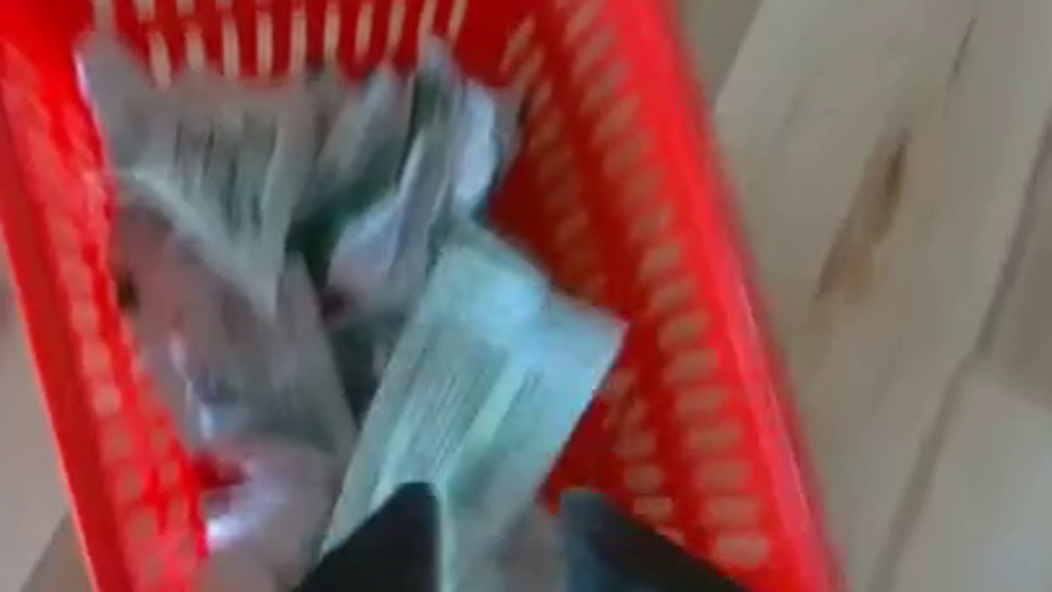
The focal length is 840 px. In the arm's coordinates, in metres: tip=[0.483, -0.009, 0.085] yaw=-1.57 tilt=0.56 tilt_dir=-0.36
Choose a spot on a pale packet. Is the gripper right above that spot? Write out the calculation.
Pale packet: pixel (476, 406)
Going straight down, the gripper lands at: (402, 535)
Error right in the picture: about 0.006 m
Error up in the picture: about 0.023 m
Picture right, in the arm's axes = (cos(yaw), sin(yaw)) = (cos(-1.57), sin(-1.57)) = (0.001, -1.000)
Picture up, in the arm's axes = (-sin(yaw), cos(yaw)) = (1.000, 0.001)
Move = error right * picture right + error up * picture up = 0.006 * (0.001, -1.000) + 0.023 * (1.000, 0.001) = (0.023, -0.006) m
Goal = tip + move = (0.483, -0.009) + (0.023, -0.006) = (0.506, -0.015) m
Length of the move = sqrt(0.023^2 + (-0.006)^2) = 0.024 m
Lined up (within 0.02 m)? 0.024 >= 0.02, so no
